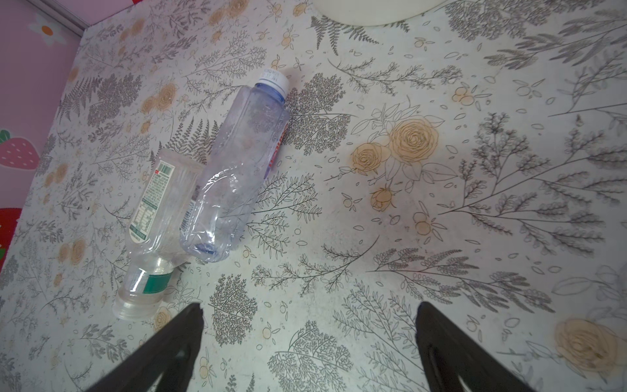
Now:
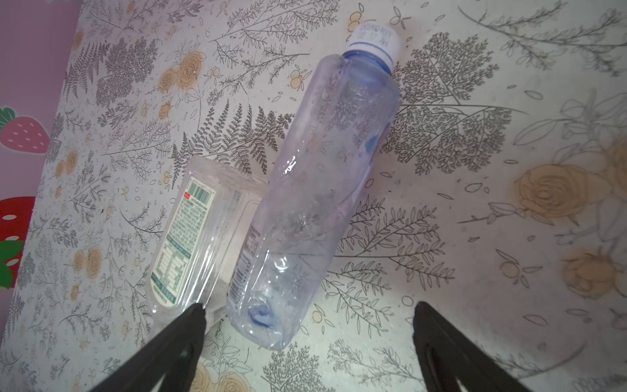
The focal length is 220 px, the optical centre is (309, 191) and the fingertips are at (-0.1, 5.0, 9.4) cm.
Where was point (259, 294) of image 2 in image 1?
[203, 228]
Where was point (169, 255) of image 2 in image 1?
[143, 210]
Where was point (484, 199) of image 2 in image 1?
[337, 165]
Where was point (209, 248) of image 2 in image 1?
[170, 202]
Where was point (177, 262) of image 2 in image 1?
[148, 213]
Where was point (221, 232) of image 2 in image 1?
[178, 192]
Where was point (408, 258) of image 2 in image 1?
[298, 206]
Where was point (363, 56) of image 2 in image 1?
[264, 86]
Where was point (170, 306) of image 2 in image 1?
[142, 242]
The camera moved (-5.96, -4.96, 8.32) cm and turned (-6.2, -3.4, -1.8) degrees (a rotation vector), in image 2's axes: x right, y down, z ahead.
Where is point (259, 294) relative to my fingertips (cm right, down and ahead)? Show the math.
In image 1: (203, 228)
Lens distortion: small
Without the rotation = (203, 228) rotated by (6.2, 3.4, 1.8) degrees = (219, 200)
Parallax in y = 200 − 294 = -94 px
Pixels from centre = 200 − 191 = 9 px
Depth = (focal length × move down − pixels from centre × move ahead) / parallax = (220 × (-4.96) − 9 × 8.32) / (-94) = (-1091.2 − 74.88) / (-94) = -1166.08 / (-94) = 12.4 cm
Right of the camera ≈ -2.8 cm
Down from the camera ≈ 5.4 cm
Offset = (right, down, depth) − fingertips = (-2.8, 5.4, 12.4) − (-0.1, 5.0, 9.4) = (-2.7, 0.4, 3.0) cm
Is that point where the fingertips would close? no
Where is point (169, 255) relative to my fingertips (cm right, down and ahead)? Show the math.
In image 1: (143, 210)
Lens distortion: small
Without the rotation = (143, 210) rotated by (6.2, 3.4, 1.8) degrees = (163, 181)
Parallax in y = 181 − 255 = -74 px
Pixels from centre = 181 − 191 = -10 px
Depth = (focal length × move down − pixels from centre × move ahead) / parallax = (220 × (-4.96) − (-10) × 8.32) / (-74) = (-1091.2 − (-83.2)) / (-74) = -1008 / (-74) = 13.6 cm
Right of the camera ≈ -8.7 cm
Down from the camera ≈ 3.8 cm
Offset = (right, down, depth) − fingertips = (-8.7, 3.8, 13.6) − (-0.1, 5.0, 9.4) = (-8.6, -1.2, 4.2) cm
Is that point where the fingertips would close? no
